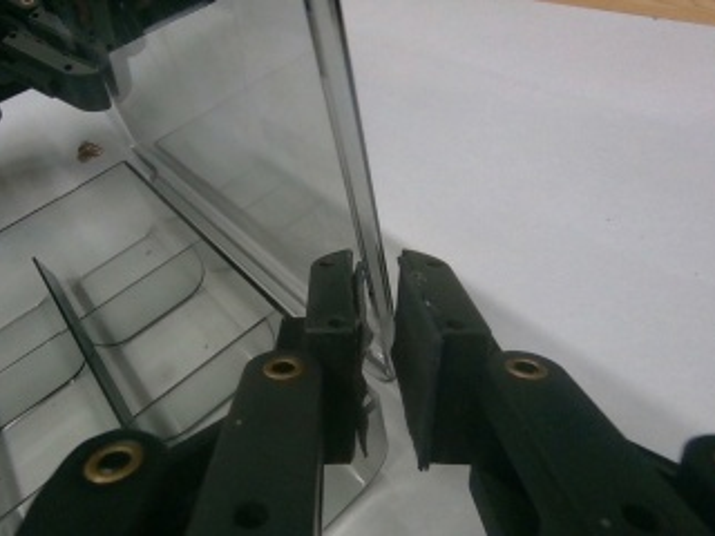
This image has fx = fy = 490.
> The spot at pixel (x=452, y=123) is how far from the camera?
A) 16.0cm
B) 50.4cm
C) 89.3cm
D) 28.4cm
D)
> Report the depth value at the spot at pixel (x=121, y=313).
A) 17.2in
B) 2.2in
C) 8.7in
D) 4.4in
C)
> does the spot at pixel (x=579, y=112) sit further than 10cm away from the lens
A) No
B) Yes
B)
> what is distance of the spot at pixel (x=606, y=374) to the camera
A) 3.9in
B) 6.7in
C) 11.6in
B)
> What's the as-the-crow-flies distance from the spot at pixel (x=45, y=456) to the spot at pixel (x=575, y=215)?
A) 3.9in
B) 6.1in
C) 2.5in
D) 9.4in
D)
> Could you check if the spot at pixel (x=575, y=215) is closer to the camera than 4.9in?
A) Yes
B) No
B)
